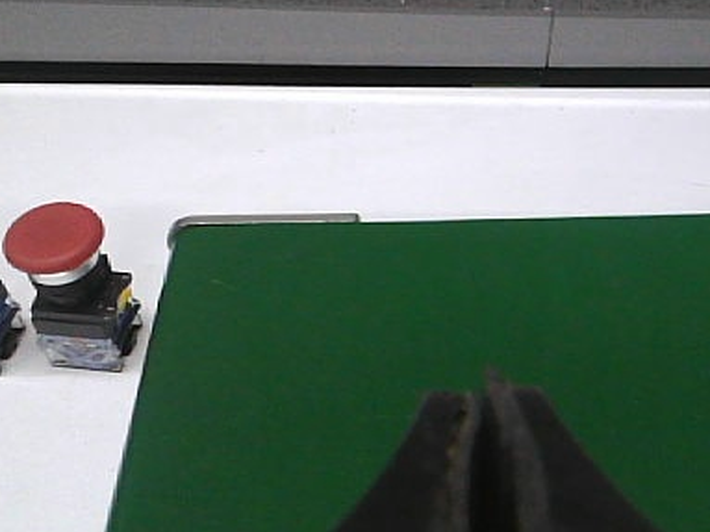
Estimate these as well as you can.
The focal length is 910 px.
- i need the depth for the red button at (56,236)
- 14.7 inches from the camera.
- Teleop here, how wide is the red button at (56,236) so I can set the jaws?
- Probably around 1.5 inches.
